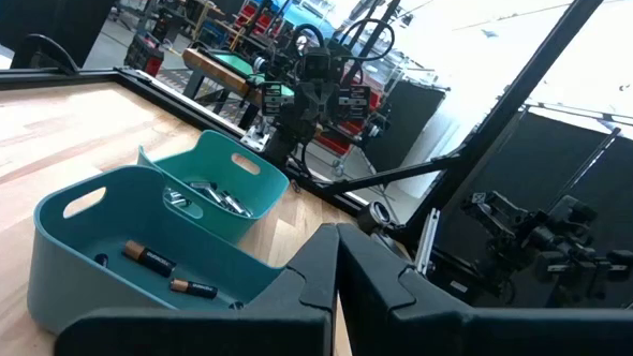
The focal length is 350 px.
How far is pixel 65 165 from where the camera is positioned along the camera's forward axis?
0.390 meters

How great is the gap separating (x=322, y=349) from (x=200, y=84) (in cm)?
198.1

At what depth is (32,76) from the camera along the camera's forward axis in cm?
50.0

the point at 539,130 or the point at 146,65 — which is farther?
the point at 146,65

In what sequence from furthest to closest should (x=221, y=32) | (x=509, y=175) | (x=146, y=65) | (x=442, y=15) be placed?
(x=442, y=15)
(x=221, y=32)
(x=146, y=65)
(x=509, y=175)

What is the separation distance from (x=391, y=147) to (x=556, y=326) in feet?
16.780

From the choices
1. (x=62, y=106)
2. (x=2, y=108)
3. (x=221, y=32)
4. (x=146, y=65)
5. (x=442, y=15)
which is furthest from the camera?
(x=442, y=15)

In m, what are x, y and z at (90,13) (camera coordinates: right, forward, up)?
(-1.869, 2.807, 1.364)

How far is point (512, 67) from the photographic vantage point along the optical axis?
441.4cm

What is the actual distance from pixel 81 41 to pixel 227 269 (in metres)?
3.392

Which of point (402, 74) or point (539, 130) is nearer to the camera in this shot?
point (539, 130)

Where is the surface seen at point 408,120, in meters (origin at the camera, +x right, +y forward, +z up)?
(1.291, 4.937, 0.810)

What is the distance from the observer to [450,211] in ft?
2.864

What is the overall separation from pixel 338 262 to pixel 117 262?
0.298 metres

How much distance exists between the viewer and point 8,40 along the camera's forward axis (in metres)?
2.569

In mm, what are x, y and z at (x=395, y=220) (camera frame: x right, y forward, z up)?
(188, 838, -101)

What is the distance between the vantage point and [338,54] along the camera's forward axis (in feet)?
2.104

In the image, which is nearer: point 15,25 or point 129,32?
point 15,25

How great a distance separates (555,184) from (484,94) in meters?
2.630

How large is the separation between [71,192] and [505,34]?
5243 millimetres

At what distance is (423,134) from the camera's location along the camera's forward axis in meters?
4.896

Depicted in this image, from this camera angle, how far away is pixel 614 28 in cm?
336.8

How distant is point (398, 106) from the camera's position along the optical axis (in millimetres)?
4945
